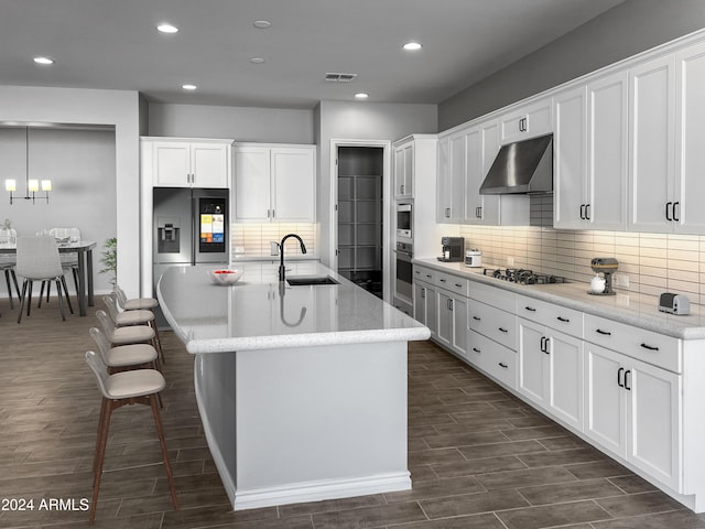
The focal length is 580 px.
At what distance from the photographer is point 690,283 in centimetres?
338

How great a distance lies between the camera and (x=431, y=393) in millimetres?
4531

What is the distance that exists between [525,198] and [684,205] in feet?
6.79

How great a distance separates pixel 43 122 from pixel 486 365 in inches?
221

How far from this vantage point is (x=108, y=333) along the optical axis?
3646 mm

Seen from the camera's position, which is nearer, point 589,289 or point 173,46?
point 589,289

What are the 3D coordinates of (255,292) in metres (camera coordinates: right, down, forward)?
(-0.64, 0.19, 3.82)

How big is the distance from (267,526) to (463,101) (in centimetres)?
552

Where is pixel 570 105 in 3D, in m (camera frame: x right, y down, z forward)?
(1.52, -1.11, 4.04)

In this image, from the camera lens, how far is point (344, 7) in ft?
13.6

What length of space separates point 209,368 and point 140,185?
412 cm

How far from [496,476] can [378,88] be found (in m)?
4.81

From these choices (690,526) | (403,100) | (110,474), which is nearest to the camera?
(690,526)

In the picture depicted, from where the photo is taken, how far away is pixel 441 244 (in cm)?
670

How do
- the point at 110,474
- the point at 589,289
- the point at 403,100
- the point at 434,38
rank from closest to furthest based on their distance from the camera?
the point at 110,474 → the point at 589,289 → the point at 434,38 → the point at 403,100

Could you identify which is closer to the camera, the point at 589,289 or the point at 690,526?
the point at 690,526

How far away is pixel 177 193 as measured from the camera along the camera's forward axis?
6.85m

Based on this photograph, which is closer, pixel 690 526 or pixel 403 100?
pixel 690 526

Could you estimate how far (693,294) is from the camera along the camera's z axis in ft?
11.0

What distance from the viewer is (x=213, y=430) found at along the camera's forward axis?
3.40 m

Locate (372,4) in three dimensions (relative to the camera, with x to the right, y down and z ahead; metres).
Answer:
(0.15, -1.85, 4.11)

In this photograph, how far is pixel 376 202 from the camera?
8750 millimetres

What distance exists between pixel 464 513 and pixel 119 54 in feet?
15.9
